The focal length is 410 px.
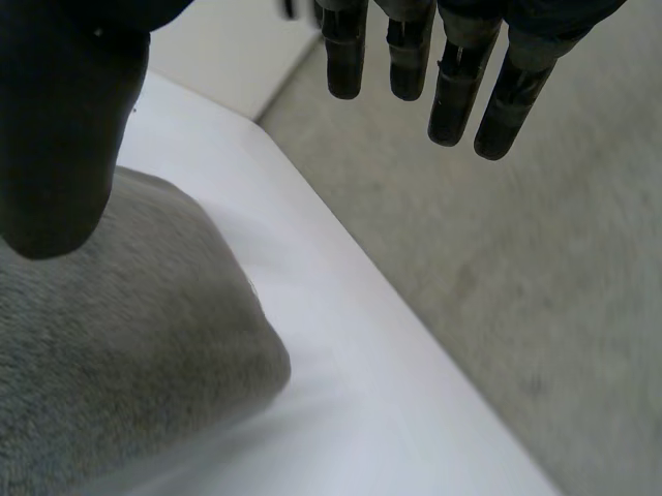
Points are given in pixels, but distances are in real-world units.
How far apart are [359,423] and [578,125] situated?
1.713ft

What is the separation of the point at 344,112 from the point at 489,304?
0.466 metres

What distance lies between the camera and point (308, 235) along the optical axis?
640 millimetres

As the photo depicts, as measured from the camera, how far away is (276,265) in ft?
1.642

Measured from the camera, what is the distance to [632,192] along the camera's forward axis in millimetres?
543

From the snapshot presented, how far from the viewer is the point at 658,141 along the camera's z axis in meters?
0.533

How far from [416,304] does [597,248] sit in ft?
0.914

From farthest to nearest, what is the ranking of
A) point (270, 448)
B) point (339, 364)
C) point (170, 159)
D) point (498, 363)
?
point (498, 363) → point (170, 159) → point (339, 364) → point (270, 448)

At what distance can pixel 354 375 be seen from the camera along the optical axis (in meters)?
0.429

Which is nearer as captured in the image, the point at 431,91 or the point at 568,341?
the point at 568,341

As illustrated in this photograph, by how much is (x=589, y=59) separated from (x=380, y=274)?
45.7 centimetres

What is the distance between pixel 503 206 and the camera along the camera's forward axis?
2.083 ft

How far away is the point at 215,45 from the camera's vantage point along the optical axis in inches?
30.27

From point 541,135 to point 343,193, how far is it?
35.6 centimetres

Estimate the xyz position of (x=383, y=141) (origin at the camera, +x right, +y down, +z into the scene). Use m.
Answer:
(0.105, -0.196, 0.769)

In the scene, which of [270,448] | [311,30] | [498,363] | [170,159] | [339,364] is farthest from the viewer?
[311,30]

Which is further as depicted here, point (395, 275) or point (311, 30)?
point (311, 30)

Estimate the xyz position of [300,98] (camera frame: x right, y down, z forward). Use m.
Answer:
(-0.059, -0.324, 0.902)

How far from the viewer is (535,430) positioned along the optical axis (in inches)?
22.63

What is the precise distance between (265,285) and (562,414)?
452mm

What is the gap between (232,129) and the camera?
789 millimetres

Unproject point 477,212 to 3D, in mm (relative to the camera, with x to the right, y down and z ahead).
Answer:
(242, -52, 657)

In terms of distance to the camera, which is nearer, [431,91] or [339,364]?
[339,364]
